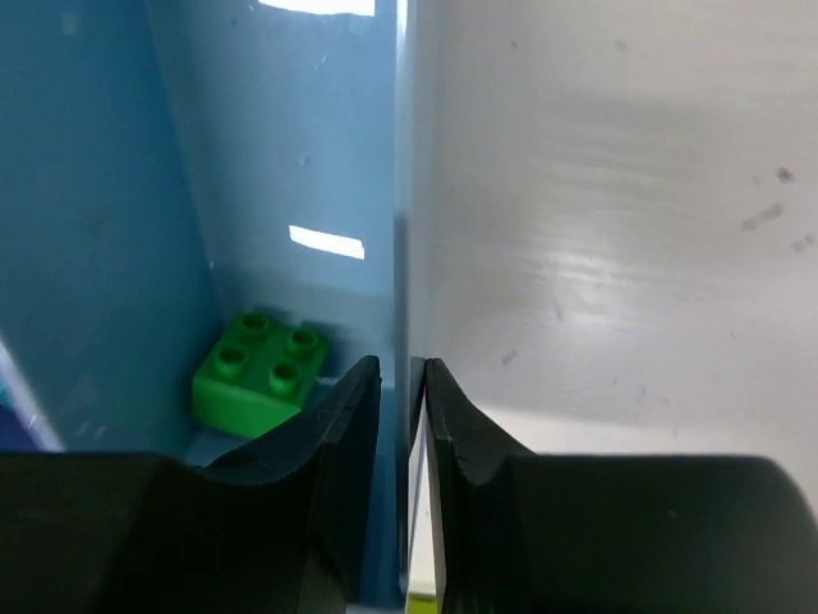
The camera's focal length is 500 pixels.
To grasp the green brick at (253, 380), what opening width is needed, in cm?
approximately 3.2 cm

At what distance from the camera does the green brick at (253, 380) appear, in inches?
approximately 5.7 in

